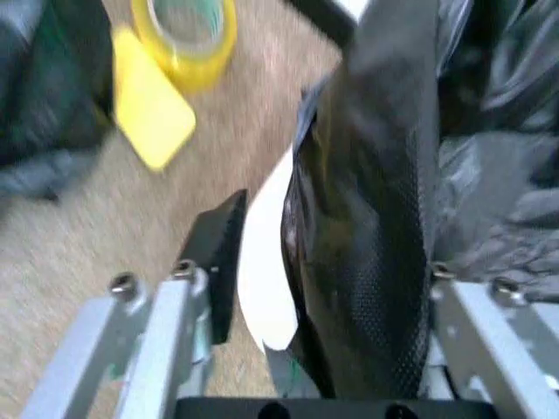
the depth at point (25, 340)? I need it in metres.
0.268 meters
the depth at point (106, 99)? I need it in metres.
0.282 meters
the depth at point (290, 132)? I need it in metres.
0.421 meters
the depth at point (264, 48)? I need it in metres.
0.420 meters
